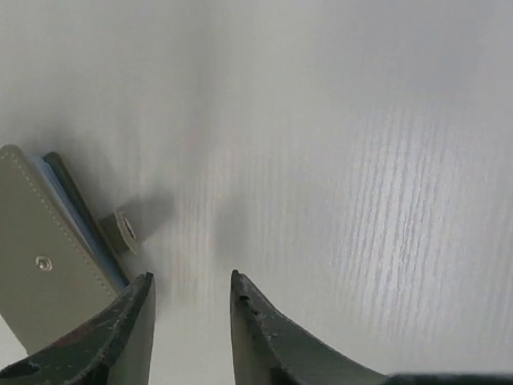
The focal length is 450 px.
the card holder at pixel (7, 223) left-right relation to gripper: left
the card holder at pixel (7, 223) camera depth: 8 inches
